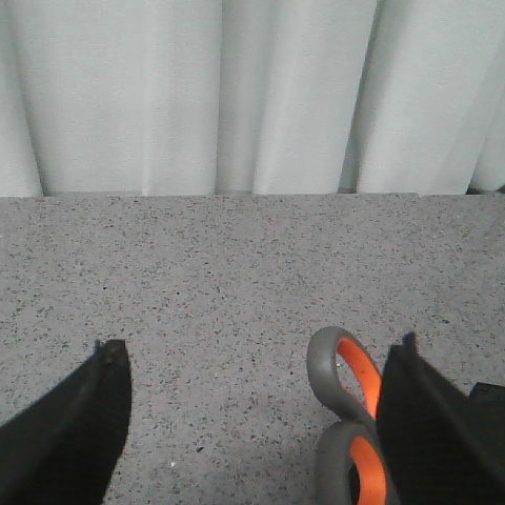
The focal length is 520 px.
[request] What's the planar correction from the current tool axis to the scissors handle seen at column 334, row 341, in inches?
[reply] Go 1.2 inches to the right and 1.5 inches down.
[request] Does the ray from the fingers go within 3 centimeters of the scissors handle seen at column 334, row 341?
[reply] no
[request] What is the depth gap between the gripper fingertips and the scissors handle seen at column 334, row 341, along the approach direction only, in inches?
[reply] 2.9 inches in the pointing direction.
